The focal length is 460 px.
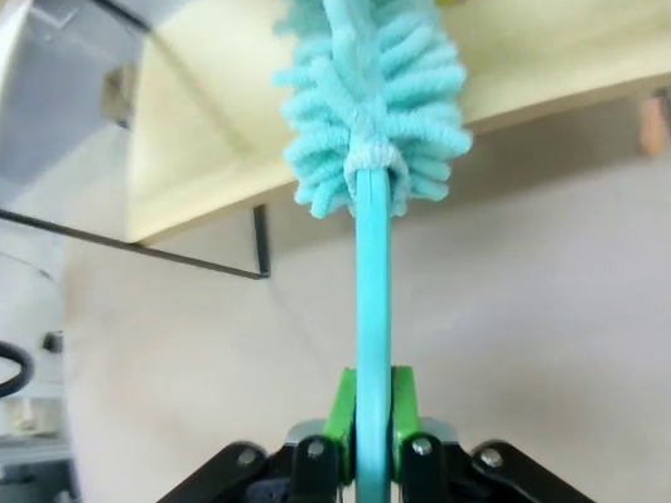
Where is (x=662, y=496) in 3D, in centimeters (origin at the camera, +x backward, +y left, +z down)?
(-24.3, -24.7, 18.4)

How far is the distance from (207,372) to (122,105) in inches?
70.44

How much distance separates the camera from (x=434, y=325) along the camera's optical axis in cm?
35.6

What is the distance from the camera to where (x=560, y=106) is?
19.0 centimetres

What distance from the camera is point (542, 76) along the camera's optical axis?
188 millimetres

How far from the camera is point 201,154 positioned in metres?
0.284

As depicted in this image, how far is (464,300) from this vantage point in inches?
13.70

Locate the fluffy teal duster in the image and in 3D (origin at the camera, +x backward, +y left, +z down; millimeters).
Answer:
[371, 86], at (-135, -11, -52)

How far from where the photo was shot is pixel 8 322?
2.314 m

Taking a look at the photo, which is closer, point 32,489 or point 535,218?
point 535,218

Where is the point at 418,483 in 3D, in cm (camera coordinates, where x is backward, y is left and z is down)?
(-8.9, -1.8, 5.1)

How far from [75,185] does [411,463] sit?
2.626 m

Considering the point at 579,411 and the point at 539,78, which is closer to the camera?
the point at 539,78

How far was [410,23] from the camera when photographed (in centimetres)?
14.0

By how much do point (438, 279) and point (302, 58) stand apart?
251 millimetres

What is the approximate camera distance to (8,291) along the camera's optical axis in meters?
2.352

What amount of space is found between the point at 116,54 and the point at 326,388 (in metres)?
2.542

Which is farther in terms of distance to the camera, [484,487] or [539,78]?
[539,78]
